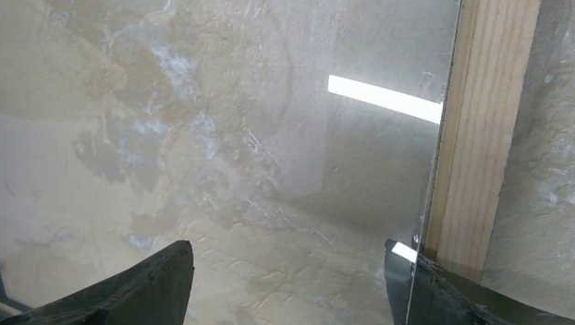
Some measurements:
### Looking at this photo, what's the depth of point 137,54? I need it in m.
0.185 m

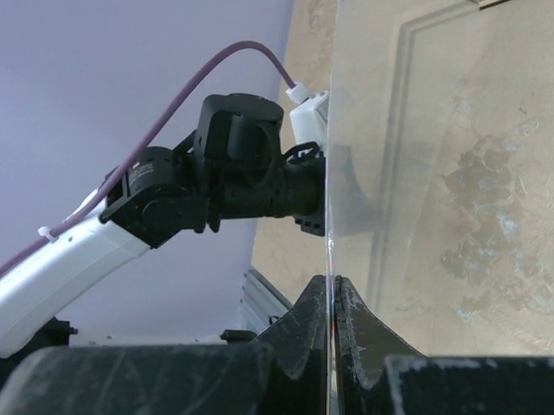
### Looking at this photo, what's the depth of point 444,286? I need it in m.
0.430 m

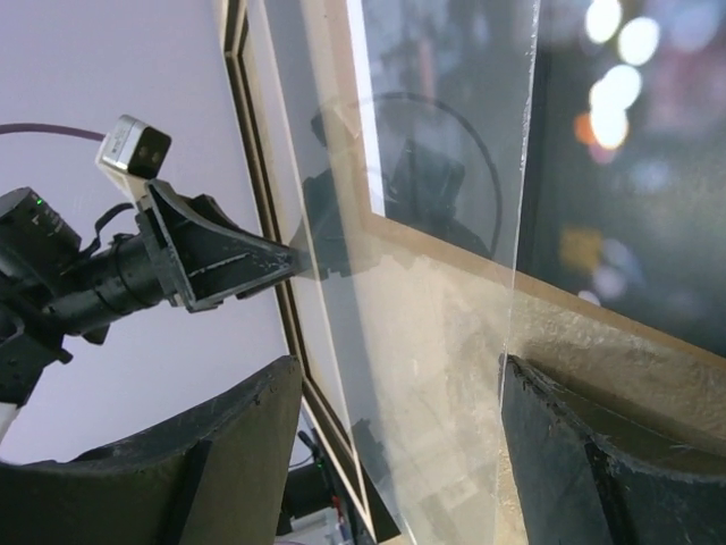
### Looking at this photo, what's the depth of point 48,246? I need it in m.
0.393 m

